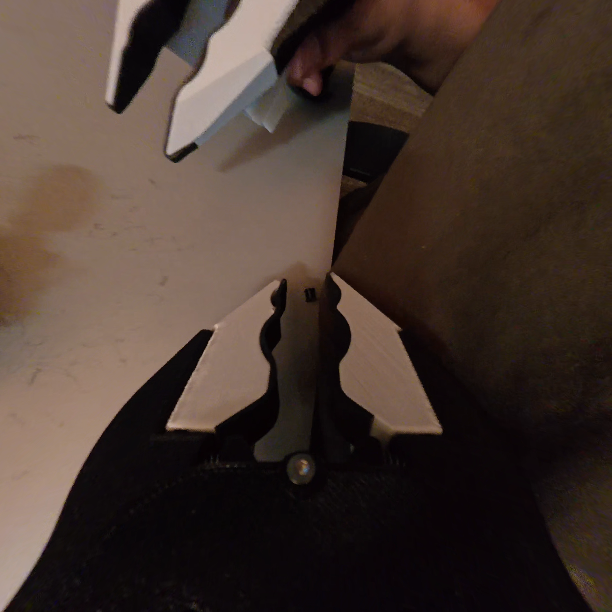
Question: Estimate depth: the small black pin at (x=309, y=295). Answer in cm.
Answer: Estimated at 16.7 centimetres.

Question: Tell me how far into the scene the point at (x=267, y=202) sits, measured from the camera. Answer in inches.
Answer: The camera is 7.1 inches from the point at (x=267, y=202).

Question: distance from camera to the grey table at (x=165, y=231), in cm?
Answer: 15.8 centimetres from the camera.

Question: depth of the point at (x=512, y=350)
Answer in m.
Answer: Approximately 0.090 metres.

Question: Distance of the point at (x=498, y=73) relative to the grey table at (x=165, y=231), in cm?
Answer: About 18.4 centimetres apart.

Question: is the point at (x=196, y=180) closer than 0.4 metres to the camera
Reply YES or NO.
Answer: YES

